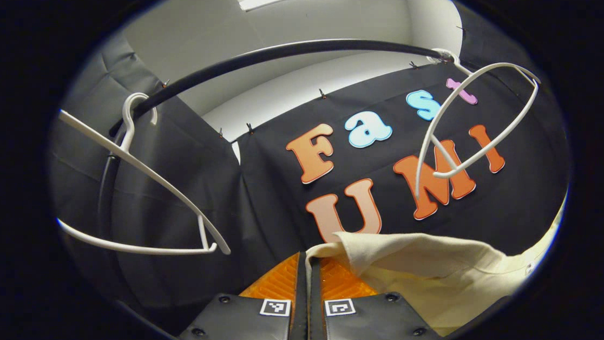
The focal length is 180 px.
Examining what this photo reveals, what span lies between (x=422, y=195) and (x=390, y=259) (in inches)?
25.33

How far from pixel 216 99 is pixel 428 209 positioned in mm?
2230

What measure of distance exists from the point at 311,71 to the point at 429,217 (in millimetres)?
1833

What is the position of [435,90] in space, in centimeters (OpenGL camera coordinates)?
(72.0, 50.2, -63.0)

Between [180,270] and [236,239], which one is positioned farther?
[236,239]

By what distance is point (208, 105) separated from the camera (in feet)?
5.707

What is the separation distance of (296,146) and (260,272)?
760mm

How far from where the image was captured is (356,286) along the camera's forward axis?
7.9 cm

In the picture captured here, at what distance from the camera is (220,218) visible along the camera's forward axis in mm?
667

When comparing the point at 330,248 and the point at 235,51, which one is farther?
the point at 235,51

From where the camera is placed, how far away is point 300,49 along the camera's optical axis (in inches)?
5.45

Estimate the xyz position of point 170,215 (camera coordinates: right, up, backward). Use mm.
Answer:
(-427, -161, -421)

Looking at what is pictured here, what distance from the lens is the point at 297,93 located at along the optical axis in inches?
60.30

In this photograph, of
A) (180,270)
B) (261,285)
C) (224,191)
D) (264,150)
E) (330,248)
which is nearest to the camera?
(261,285)

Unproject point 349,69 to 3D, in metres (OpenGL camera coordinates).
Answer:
(0.476, 1.176, -1.441)

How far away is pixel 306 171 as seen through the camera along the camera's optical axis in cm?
89.4

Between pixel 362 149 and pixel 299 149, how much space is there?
34.1 centimetres

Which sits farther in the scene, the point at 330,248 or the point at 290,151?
the point at 290,151

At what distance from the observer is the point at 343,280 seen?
0.087 metres

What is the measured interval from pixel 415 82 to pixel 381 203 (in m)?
0.805

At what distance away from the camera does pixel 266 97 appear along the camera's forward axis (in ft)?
5.396

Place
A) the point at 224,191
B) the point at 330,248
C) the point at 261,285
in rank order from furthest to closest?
the point at 224,191
the point at 330,248
the point at 261,285

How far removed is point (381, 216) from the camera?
2.206 feet
